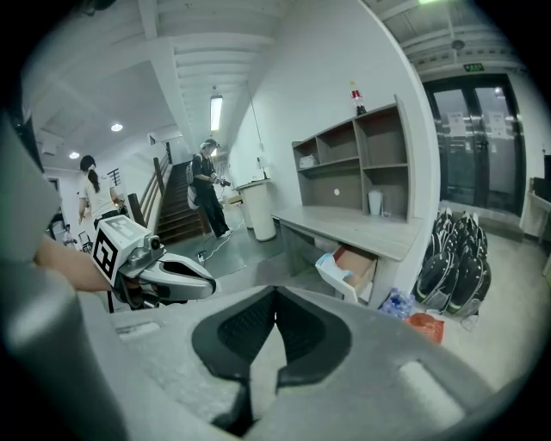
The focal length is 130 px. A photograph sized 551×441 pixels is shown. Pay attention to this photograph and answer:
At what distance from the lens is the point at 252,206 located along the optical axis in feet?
5.23

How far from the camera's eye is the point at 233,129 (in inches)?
114.02

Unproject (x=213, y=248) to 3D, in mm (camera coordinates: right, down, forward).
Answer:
(-946, 384, 1776)

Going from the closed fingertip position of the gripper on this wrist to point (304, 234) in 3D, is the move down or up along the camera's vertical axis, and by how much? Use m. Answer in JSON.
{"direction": "down", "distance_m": 0.072}

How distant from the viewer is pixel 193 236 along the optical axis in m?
2.50

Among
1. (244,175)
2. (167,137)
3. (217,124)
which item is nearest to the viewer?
(217,124)

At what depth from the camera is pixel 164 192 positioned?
134.29 inches

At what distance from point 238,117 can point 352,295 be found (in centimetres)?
344.7

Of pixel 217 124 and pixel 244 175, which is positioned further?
pixel 244 175

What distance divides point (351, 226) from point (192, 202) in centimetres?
243.5

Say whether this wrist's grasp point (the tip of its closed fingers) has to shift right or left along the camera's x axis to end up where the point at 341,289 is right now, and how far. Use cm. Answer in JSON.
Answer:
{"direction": "right", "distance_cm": 26.9}

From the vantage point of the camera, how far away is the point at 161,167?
11.741ft

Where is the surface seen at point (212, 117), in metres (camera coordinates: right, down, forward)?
(-1.270, -2.035, 1.968)

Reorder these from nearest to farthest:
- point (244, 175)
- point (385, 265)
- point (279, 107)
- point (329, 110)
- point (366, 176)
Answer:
1. point (385, 265)
2. point (366, 176)
3. point (329, 110)
4. point (279, 107)
5. point (244, 175)

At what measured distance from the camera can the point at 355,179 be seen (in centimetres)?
80.5

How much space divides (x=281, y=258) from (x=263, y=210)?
0.64 m

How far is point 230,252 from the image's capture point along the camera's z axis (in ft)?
5.14

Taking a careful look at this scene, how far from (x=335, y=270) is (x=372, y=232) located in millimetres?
239

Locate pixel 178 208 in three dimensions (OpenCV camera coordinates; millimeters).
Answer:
(-2642, -382, 2979)

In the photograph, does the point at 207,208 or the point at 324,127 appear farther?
the point at 207,208

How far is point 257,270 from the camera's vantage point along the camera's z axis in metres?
1.26

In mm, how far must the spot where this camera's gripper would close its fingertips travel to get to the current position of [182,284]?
125

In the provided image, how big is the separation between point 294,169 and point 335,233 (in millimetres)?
1039

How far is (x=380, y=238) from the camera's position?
0.44 m

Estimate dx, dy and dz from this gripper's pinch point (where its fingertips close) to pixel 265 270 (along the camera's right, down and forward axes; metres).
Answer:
(-0.119, 0.444, 1.199)

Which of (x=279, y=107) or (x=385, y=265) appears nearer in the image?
(x=385, y=265)

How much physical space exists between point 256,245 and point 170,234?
7.779ft
